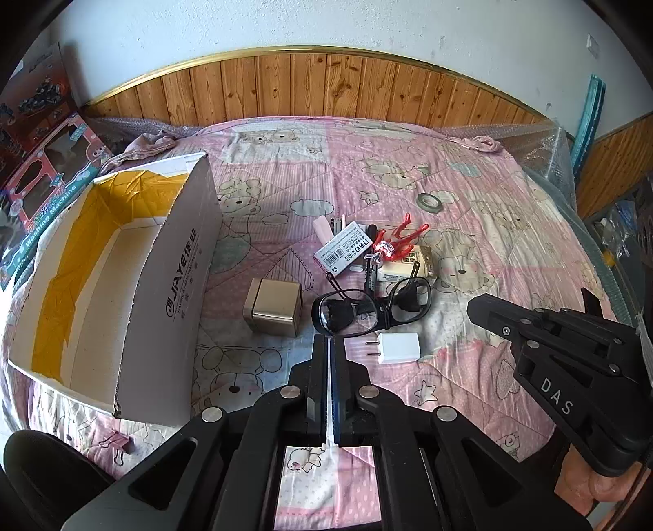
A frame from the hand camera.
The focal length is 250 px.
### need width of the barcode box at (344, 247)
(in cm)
approximately 4 centimetres

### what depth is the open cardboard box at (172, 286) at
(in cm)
approximately 20 centimetres

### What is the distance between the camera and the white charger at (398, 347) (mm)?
approximately 251 millimetres

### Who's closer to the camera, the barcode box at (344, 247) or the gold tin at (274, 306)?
the gold tin

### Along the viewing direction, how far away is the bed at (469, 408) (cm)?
approximately 22 centimetres

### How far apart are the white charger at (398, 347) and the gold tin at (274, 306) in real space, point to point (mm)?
approximately 135 millimetres

